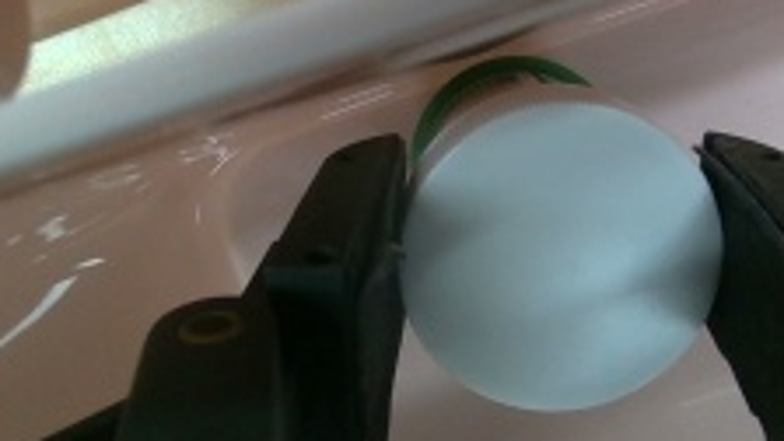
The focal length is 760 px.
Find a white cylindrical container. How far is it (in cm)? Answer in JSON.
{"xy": [565, 225], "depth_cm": 9.0}
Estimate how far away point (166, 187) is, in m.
0.160
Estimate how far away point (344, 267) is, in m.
0.074
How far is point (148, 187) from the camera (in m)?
0.160
